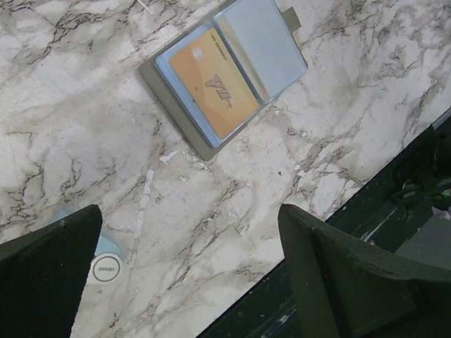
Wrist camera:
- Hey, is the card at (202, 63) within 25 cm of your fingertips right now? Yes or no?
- Yes
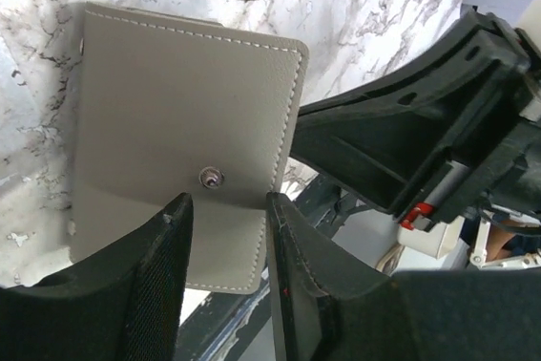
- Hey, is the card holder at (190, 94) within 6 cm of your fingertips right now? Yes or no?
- Yes
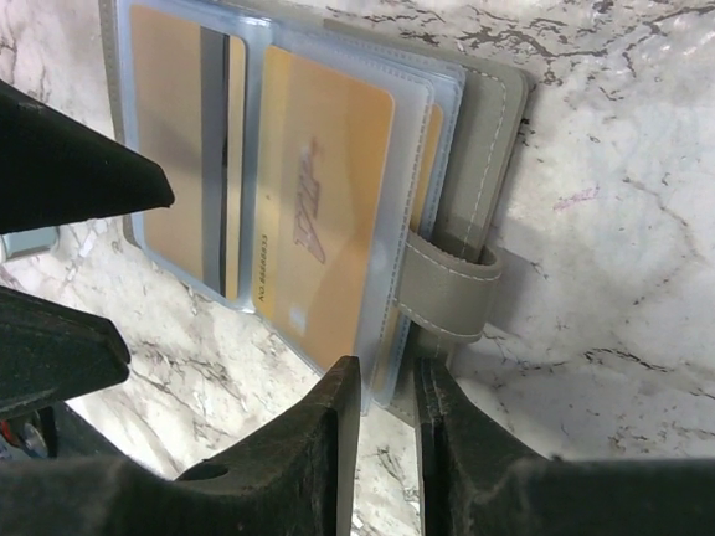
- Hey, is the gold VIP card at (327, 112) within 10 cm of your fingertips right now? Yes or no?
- Yes
